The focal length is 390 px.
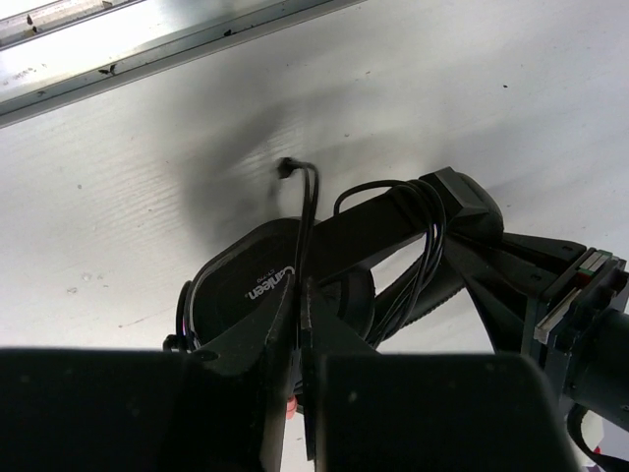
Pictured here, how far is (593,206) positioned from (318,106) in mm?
309

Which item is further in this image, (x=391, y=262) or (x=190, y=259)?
(x=391, y=262)

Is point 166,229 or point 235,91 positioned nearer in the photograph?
point 235,91

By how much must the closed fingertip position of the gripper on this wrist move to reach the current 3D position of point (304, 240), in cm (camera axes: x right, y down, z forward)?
(0.2, -1.7, 1.4)

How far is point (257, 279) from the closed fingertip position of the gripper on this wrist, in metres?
0.03

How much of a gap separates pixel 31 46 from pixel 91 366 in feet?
0.62

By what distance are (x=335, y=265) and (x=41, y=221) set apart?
0.17m

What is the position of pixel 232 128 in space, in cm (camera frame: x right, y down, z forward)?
(-4.5, -6.3, 21.2)

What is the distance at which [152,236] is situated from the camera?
241 millimetres

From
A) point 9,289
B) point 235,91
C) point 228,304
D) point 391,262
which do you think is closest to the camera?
point 228,304

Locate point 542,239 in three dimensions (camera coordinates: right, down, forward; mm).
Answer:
(139, -2, 234)

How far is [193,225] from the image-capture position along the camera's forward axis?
9.63 inches

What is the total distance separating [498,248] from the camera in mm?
237

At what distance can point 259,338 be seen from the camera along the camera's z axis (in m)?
0.09

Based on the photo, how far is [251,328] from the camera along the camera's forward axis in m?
0.09

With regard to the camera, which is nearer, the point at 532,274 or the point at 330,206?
the point at 532,274

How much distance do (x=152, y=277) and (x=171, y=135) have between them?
0.346 feet

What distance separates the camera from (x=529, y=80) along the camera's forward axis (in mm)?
251

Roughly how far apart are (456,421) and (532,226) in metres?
0.38

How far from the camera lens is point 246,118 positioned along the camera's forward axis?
8.30 inches

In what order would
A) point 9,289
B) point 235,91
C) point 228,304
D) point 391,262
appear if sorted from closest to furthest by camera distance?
1. point 228,304
2. point 235,91
3. point 9,289
4. point 391,262

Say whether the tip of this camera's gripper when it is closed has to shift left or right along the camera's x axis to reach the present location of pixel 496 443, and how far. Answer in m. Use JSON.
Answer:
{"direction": "right", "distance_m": 0.020}

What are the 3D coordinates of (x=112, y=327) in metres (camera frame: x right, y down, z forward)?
(-0.149, 0.063, 0.281)

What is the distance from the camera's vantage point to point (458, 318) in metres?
0.43

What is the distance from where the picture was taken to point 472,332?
465 millimetres

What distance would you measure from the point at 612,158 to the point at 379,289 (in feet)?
0.76

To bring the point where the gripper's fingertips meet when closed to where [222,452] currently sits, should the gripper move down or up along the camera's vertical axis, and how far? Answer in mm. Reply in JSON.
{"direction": "down", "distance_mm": 17}
